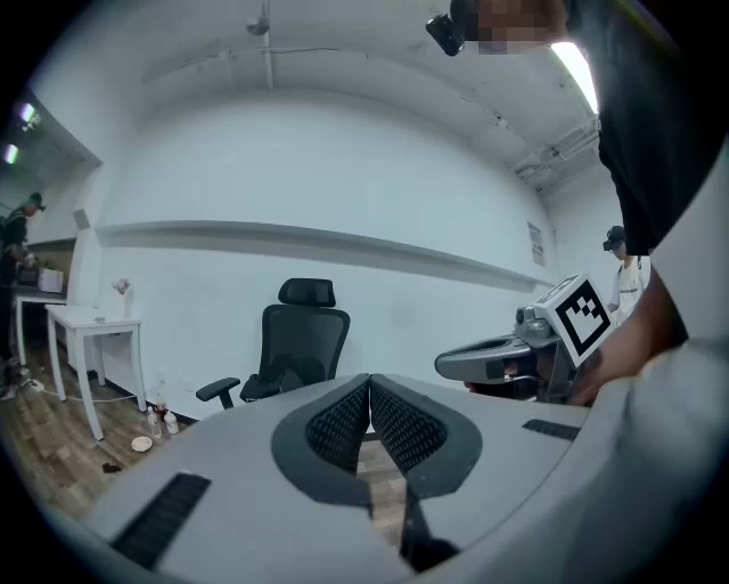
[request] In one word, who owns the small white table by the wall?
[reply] Unknown; the photo can't tell me that.
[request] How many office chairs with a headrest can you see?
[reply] Just one.
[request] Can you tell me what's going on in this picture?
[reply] A fisheye view over a gripper with dark textured jaws shows a white-walled room with an office chair, white tables, and people wearing head-mounted gear, one of them close by next to a device with a black-and-white marker.
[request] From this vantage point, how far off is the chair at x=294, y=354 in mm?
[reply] Measured from the camera, the chair at x=294, y=354 is 869 mm away.
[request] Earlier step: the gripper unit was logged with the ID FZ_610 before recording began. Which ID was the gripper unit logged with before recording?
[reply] FZ_610
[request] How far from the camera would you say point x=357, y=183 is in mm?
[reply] In camera coordinates, point x=357, y=183 has a depth of 1069 mm.
